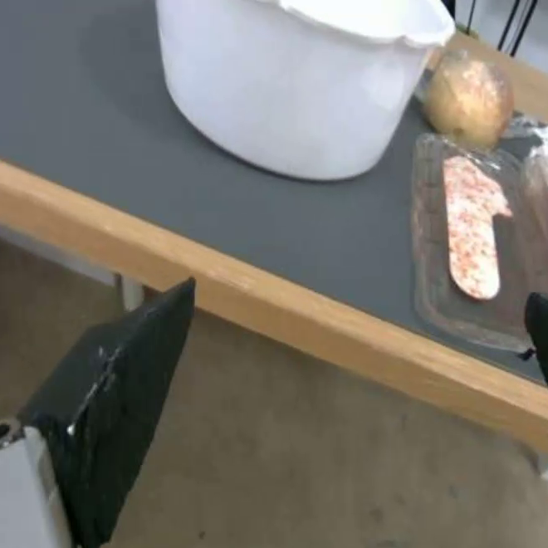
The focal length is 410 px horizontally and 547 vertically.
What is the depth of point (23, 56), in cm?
28.1
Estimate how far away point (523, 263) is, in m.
0.309
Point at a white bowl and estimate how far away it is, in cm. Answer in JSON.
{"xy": [295, 91], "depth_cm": 24.1}
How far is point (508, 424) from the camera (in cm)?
24.1
